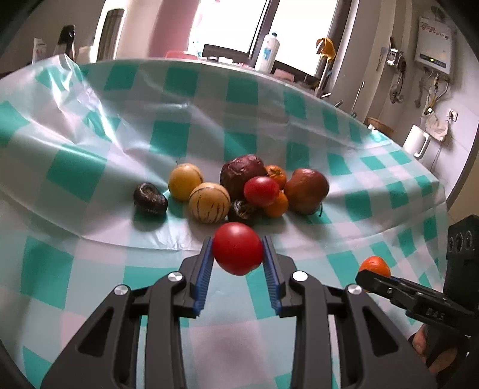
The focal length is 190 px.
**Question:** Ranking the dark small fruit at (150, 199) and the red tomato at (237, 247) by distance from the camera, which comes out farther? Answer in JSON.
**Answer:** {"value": "dark small fruit"}

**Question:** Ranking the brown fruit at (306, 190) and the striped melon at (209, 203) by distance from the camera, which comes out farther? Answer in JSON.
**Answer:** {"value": "brown fruit"}

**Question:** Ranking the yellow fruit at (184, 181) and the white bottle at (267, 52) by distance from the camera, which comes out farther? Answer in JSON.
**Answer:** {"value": "white bottle"}

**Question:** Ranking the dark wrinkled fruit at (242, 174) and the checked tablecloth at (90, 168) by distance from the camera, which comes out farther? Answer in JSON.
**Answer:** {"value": "dark wrinkled fruit"}

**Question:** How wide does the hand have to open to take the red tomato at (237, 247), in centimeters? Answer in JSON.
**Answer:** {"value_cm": 3}

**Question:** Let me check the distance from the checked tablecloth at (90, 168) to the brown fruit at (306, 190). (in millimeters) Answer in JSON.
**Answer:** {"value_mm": 255}

